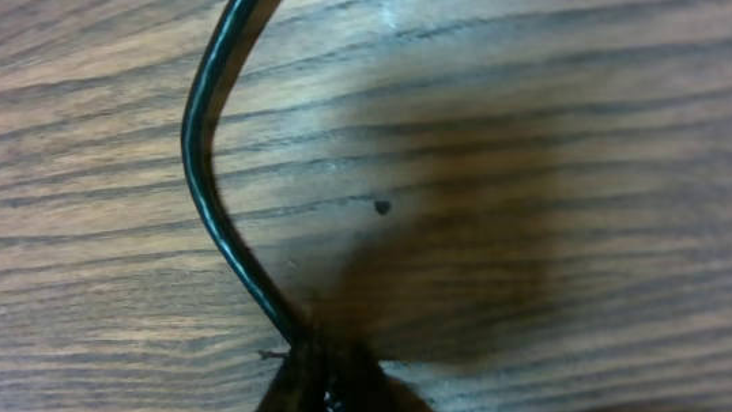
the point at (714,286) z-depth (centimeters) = 9.2
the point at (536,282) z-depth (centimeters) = 9.5
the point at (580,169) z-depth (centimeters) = 9.0
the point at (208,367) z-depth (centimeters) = 10.9
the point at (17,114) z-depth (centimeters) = 10.0
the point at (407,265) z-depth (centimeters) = 9.8
